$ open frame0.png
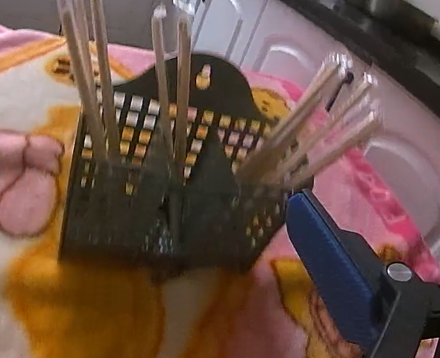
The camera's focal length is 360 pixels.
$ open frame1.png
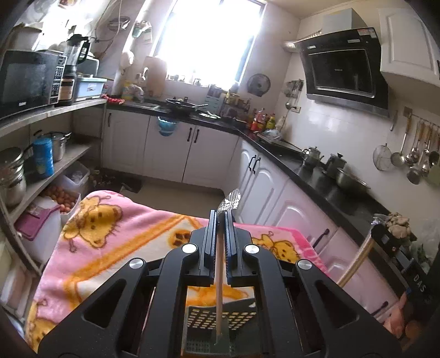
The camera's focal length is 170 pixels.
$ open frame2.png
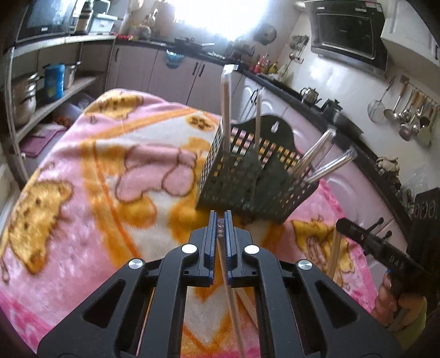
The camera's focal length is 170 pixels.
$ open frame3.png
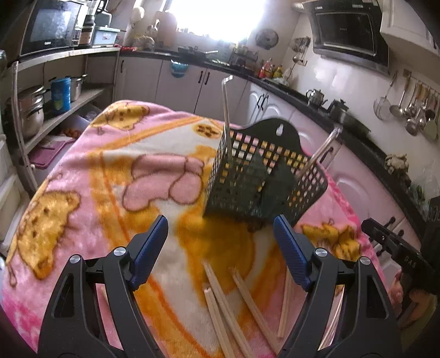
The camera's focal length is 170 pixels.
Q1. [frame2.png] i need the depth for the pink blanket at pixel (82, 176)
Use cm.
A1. 20.8 cm.

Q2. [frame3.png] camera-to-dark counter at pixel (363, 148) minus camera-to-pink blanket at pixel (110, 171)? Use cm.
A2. 17.1 cm.

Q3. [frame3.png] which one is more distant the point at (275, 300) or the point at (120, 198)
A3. The point at (120, 198).

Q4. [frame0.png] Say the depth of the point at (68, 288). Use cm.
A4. 24.9 cm.

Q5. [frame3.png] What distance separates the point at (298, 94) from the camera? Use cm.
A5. 108.1 cm.

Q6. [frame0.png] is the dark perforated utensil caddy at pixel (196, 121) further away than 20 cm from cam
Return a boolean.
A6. True

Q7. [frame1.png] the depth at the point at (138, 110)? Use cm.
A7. 124.6 cm.

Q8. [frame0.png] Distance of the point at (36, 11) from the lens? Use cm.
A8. 133.8 cm.

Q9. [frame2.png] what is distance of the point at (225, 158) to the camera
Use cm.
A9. 21.1 cm.

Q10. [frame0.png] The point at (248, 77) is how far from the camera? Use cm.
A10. 68.3 cm.

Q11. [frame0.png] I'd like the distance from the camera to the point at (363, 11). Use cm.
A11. 95.6 cm.

